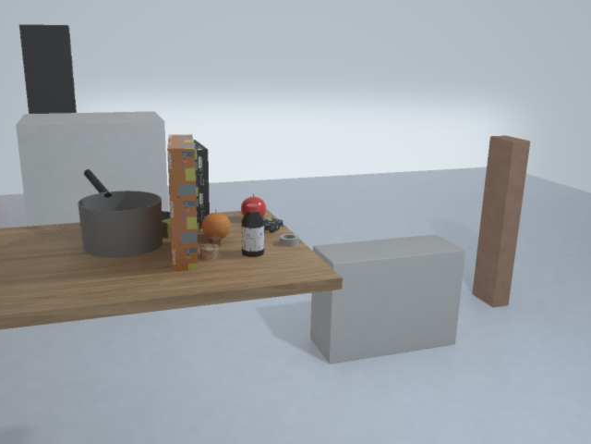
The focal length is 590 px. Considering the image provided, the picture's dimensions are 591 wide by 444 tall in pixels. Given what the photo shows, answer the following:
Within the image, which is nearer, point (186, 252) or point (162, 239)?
point (186, 252)

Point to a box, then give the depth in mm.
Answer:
[183,202], 1281 mm

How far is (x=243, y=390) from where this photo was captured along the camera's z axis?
2.508 m

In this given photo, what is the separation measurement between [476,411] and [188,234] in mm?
1643

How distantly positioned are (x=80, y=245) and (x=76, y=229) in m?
0.139

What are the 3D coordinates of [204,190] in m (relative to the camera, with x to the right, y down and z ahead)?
(-0.244, -0.085, 1.580)

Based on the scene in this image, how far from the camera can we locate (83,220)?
1.396 m

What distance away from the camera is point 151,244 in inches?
56.56

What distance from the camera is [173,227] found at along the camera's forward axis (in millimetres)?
1292

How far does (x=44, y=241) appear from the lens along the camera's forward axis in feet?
4.901

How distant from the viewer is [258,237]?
1.409 meters

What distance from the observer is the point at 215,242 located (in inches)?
58.10

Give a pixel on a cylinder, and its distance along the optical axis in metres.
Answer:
[210,252], 1.385 metres

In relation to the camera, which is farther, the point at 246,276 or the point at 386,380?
the point at 386,380

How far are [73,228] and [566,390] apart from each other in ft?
7.007

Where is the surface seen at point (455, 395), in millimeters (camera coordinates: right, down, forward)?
(673, 729, 2521)

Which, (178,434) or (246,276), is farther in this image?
(178,434)

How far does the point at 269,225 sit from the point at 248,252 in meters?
0.197

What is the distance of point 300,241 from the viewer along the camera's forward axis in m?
1.537

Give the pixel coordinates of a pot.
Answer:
(119, 226)

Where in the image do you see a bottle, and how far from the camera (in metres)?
[252, 232], 1.402 metres
